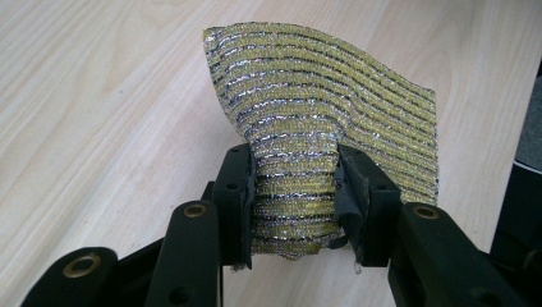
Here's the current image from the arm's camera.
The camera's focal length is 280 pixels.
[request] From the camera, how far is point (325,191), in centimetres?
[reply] 9.2
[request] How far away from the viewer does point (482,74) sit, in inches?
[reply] 7.2
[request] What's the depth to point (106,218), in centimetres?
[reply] 15.0
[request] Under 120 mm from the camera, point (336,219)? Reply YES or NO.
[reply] YES.
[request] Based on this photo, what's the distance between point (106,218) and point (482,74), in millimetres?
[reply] 249
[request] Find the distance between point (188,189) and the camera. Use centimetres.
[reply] 15.6
